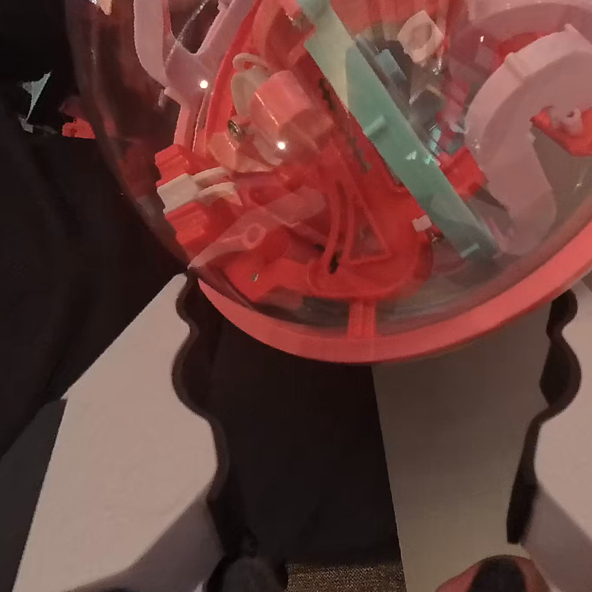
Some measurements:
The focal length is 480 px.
<question>Is the spot at pixel column 118, row 545 set back farther from the camera than the spot at pixel column 577, row 293?</question>
<answer>No.</answer>
<question>how far away is the spot at pixel column 491, row 7 from the spot at pixel column 118, row 545
A rough figure will do. Say it as you would aloud.</question>
<answer>Four inches.</answer>
<question>Where along the depth axis is the spot at pixel column 324, row 495, counting from the camera? A rough figure will do. Say it as you would aloud.</question>
<answer>Twelve inches.</answer>
<question>what depth is the spot at pixel column 520, row 132 at
A rough figure will do. Say it as you would aloud.</question>
<answer>Three inches.</answer>
